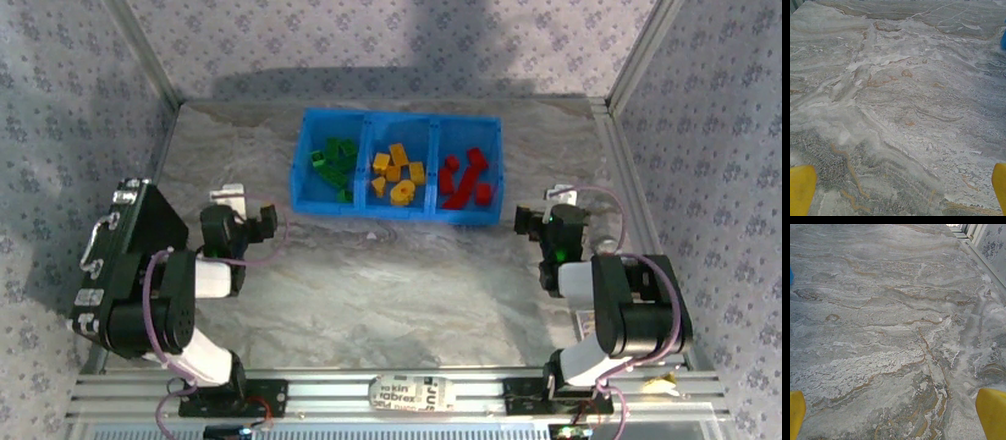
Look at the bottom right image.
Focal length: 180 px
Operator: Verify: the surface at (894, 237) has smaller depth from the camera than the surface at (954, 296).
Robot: no
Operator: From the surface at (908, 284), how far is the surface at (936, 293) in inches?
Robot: 1.6 inches
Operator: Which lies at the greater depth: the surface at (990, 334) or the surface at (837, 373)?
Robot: the surface at (990, 334)
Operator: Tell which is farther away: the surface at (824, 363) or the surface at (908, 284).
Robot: the surface at (908, 284)
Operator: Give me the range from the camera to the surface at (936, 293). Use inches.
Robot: 9.4 inches
